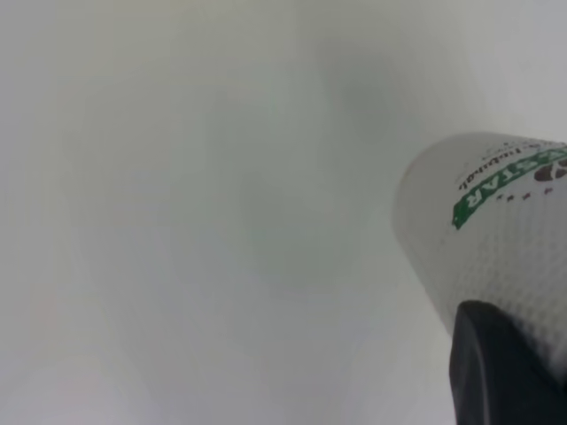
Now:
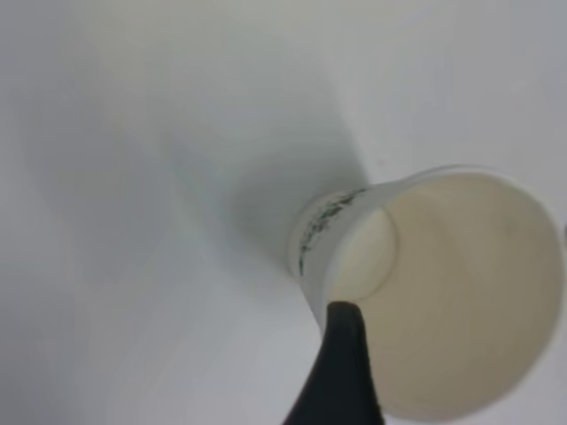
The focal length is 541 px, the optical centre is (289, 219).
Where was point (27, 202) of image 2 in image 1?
[197, 163]
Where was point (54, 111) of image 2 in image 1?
[220, 97]
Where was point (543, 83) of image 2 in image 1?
out of view
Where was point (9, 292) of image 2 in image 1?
[180, 226]
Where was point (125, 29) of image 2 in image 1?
[274, 36]
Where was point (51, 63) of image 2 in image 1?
[221, 62]
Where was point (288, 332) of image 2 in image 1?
[381, 294]
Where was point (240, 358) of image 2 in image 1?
[339, 307]
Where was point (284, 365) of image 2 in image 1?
[376, 321]
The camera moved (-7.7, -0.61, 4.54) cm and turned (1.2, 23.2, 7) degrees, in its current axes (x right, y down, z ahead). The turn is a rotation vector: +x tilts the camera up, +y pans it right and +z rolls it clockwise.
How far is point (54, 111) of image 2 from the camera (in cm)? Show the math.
Match in image 1: (220, 97)
Lens distortion: small
Corrected for the turn = (220, 97) rotated by (-1.2, -23.2, -7) degrees = (-45, 116)
Parallax in x = -45 - 54 = -99 px
Pixels from centre = -45 - 289 = -334 px
Depth = (focal length * move right - pixels from centre * move ahead) / parallax = (541 * (-7.7) - (-334) * 4.54) / (-99) = (-4165.7 - (-1516.36)) / (-99) = -2649.34 / (-99) = 26.8 cm
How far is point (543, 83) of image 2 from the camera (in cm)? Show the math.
Match in image 1: out of view, so can't triangulate
Estimated depth ~ 31.9 cm
